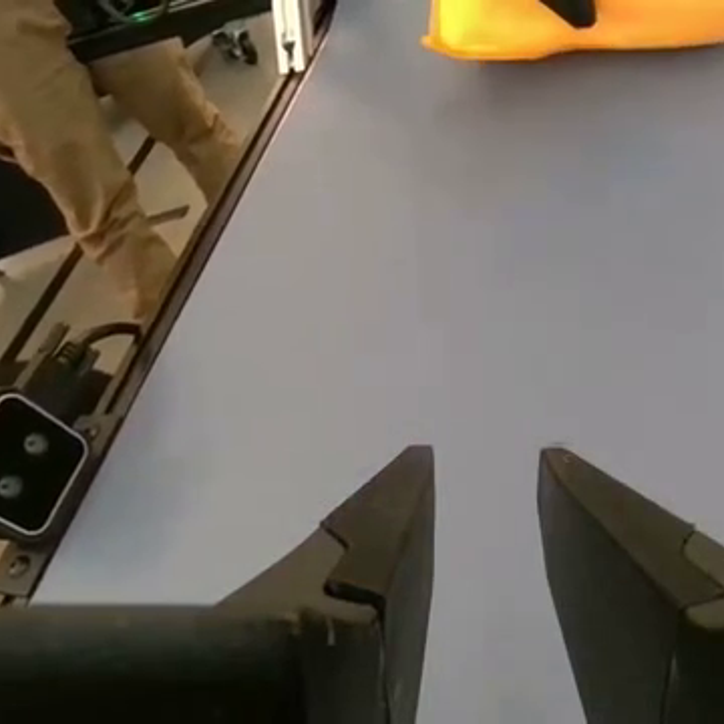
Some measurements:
Aiming the tool tip at the towel at pixel (x=600, y=31) without moving forward requires 2.9 inches right and 3.8 inches up.
Along the gripper's pointing direction, the towel at pixel (x=600, y=31) lies ahead of the fingertips by 9.7 inches.
